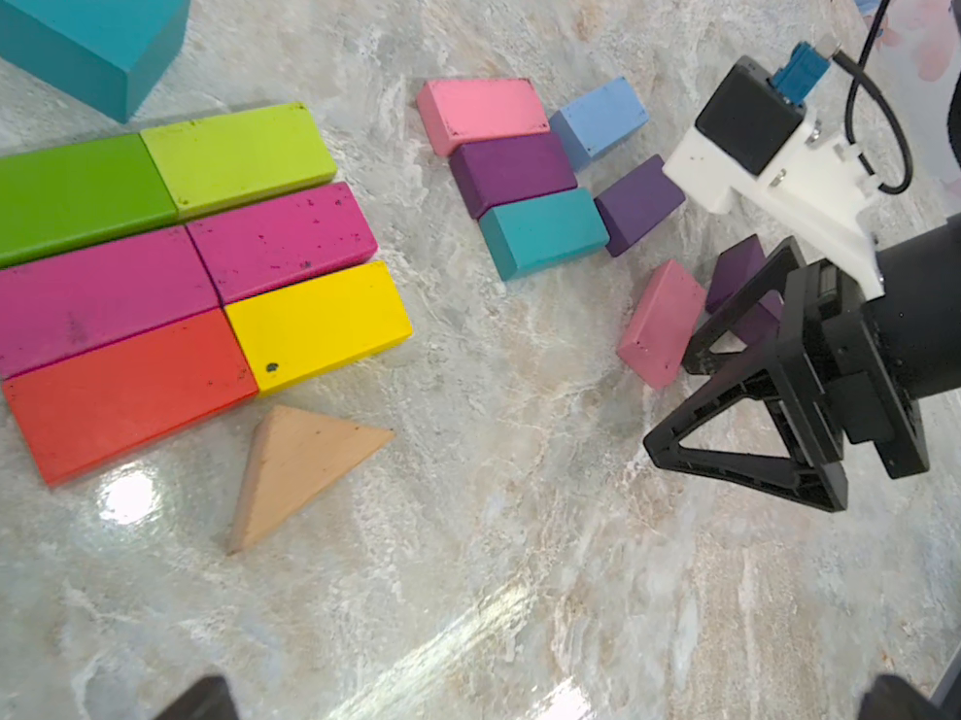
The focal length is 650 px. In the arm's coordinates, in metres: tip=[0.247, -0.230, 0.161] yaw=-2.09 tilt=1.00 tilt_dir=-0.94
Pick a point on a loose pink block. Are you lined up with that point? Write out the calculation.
Loose pink block: at (659, 333)
Going straight down, the gripper lands at: (307, 663)
Error right in the image ≈ 0.149 m
Error up in the image ≈ 0.136 m
Image right, in the arm's axes = (cos(yaw), sin(yaw)) = (cos(-2.09), sin(-2.09)) = (-0.496, -0.868)
Image up, in the arm's axes = (-sin(yaw), cos(yaw)) = (0.868, -0.496)
Move = error right · image right + error up · image up = 0.149 · (-0.496, -0.868) + 0.136 · (0.868, -0.496) = (0.044, -0.197) m
Goal = tip + move = (0.247, -0.230) + (0.044, -0.197) = (0.291, -0.427) m
Distance to move = √(0.044² + (-0.197)²) = 0.202 m
Lined up (within 0.02 m)? 0.202 ≥ 0.02, so no
